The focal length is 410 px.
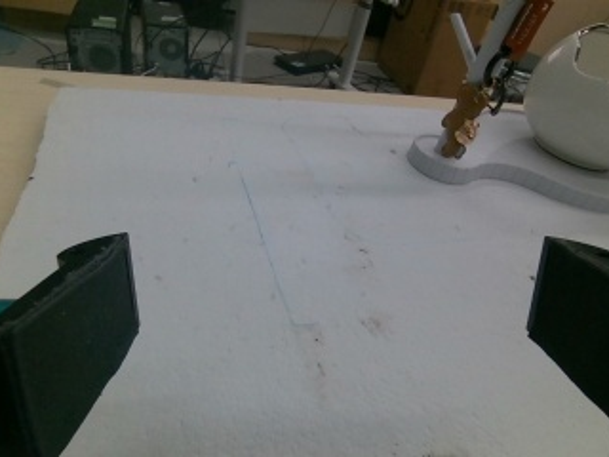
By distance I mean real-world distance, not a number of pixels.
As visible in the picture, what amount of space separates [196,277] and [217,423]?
77 mm

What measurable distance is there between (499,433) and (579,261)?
0.134 metres

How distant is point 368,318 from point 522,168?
0.765 feet

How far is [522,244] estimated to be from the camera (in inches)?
11.69

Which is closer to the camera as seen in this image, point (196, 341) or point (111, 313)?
point (111, 313)

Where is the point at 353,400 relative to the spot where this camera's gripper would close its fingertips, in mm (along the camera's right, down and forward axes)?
(15, 68, 66)

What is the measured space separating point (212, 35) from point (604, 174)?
2.443 meters

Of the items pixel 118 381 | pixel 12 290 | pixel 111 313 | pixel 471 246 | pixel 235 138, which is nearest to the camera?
pixel 111 313

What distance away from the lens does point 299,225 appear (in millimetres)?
262

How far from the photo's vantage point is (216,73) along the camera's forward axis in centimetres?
193.6

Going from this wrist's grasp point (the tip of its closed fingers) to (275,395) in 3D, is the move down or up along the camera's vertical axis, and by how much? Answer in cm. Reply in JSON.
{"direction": "down", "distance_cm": 6.3}

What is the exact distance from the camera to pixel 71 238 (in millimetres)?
216

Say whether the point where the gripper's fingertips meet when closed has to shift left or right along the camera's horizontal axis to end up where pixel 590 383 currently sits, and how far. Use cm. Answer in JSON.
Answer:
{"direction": "right", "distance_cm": 4.9}

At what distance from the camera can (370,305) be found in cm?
22.4

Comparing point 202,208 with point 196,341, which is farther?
point 202,208

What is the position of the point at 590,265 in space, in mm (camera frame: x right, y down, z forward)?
(55, 7, 80)

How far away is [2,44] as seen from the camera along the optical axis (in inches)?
71.30

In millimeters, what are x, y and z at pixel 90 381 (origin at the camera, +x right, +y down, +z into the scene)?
(-36, 26, 68)

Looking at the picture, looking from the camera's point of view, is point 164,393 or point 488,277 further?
point 488,277

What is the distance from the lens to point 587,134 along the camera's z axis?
0.357 meters

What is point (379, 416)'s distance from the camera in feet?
0.583

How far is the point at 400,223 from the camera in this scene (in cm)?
28.7

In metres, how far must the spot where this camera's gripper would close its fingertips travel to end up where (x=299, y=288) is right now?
0.112

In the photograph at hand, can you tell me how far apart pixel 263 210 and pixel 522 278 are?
17.2cm

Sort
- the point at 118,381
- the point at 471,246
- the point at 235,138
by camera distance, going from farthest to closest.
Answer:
the point at 235,138
the point at 471,246
the point at 118,381

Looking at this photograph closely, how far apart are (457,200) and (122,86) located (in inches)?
12.77

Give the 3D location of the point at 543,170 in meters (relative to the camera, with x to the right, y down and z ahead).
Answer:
(0.209, -0.051, 0.367)
